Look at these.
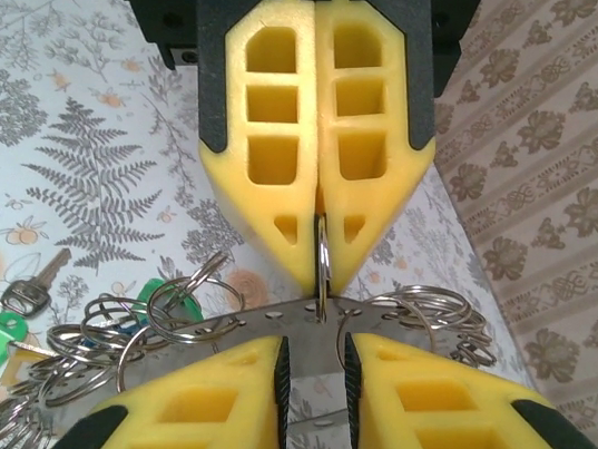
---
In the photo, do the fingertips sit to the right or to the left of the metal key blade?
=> right
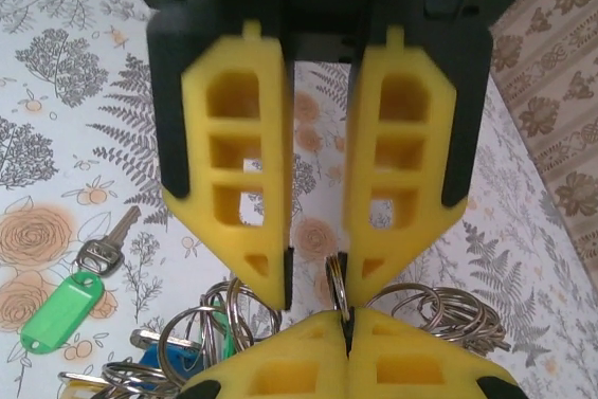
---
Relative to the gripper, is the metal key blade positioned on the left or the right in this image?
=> left
